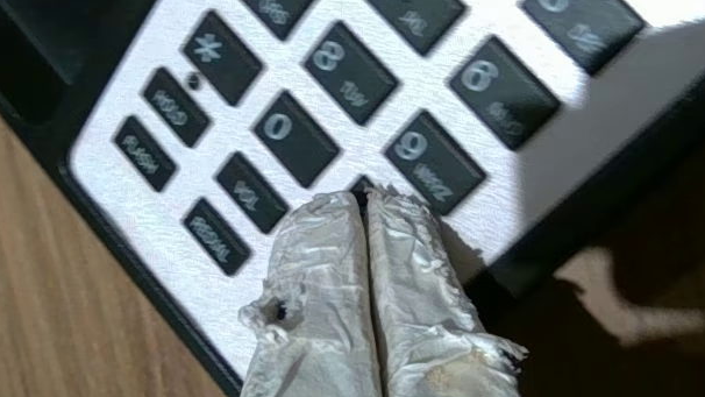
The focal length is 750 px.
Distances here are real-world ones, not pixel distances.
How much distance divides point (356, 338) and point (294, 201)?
0.043 meters

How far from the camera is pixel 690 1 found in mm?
98

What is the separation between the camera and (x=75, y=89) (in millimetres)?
143

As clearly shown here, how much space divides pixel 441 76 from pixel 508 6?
13 millimetres

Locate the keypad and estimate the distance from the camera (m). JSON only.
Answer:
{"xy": [362, 72], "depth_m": 0.116}

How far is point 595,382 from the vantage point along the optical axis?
148mm

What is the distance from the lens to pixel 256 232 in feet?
0.429

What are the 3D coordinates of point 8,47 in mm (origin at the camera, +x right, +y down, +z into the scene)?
(-74, -32, 158)

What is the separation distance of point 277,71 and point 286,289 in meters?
0.042

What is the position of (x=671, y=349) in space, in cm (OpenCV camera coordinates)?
(5.9, 2.8, 14.3)

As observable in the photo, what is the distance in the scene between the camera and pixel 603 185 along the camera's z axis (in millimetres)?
107

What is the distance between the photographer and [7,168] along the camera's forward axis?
0.193 metres

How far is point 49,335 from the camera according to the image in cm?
19.4

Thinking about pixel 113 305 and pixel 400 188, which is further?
pixel 113 305

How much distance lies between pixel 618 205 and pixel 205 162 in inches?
2.68

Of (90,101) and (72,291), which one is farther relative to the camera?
(72,291)

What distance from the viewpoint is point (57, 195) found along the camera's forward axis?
7.40 inches

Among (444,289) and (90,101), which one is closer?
(444,289)
